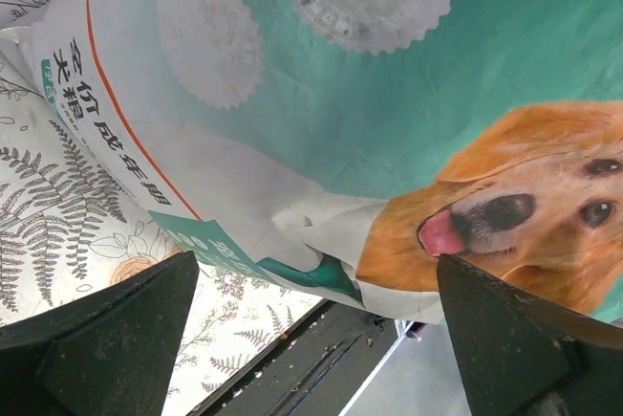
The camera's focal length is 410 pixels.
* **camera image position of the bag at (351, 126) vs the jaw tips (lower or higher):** higher
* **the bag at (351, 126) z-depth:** 0.12 m
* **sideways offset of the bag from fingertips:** right 0.01 m
